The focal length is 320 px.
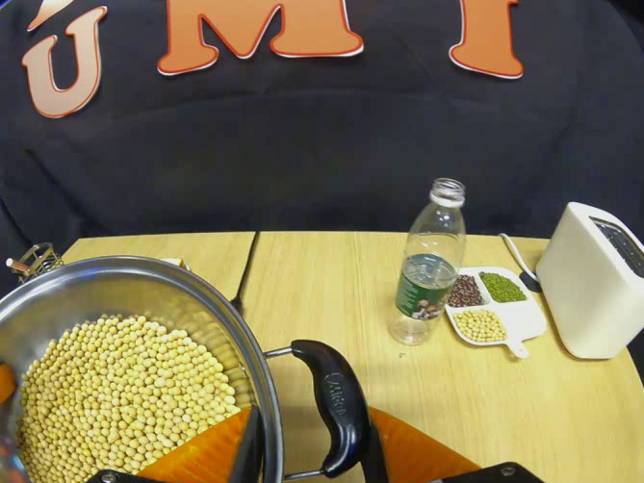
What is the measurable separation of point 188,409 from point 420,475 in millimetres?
153

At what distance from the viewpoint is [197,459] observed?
0.243 ft

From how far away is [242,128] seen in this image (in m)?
0.496

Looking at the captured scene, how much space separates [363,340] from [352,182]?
33.5 cm

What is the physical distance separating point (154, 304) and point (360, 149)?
44.4 cm

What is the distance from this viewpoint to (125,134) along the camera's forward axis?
470mm

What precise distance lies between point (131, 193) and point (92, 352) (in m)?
0.489

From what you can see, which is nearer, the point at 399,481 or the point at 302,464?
the point at 399,481

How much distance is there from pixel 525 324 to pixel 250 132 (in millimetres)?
552

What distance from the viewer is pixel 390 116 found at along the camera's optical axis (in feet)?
1.564

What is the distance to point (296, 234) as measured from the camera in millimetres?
572

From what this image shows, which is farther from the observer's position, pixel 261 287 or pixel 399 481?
pixel 261 287

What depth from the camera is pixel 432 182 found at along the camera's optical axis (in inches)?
22.04

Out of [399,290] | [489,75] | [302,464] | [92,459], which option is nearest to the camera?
[92,459]

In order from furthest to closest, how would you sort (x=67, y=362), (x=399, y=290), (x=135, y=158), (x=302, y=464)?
1. (x=135, y=158)
2. (x=399, y=290)
3. (x=302, y=464)
4. (x=67, y=362)

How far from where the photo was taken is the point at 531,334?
12.88 inches

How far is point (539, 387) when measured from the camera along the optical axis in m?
0.266

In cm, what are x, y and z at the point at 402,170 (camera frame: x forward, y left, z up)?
(54.7, -15.0, 15.1)

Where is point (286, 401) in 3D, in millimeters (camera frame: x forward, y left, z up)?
(279, 36, -189)

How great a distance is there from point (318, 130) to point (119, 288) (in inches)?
16.67

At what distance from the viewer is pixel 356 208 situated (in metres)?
0.600

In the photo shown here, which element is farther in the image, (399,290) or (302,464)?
(399,290)

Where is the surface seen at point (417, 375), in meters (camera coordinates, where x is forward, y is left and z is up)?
(0.304, -0.110, -0.168)
